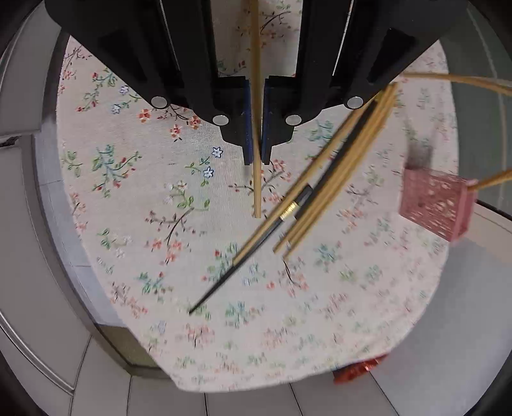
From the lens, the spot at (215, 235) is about 179mm away.
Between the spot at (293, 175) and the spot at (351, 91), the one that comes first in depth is the spot at (351, 91).
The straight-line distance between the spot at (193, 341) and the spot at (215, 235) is 172mm.
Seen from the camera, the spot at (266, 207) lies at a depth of 181mm.
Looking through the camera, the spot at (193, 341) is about 219mm away.
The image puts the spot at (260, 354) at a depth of 255mm.
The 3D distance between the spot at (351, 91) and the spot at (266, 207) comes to 129mm.
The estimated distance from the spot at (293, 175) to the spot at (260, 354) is 280mm.
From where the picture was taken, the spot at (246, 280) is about 203mm away.
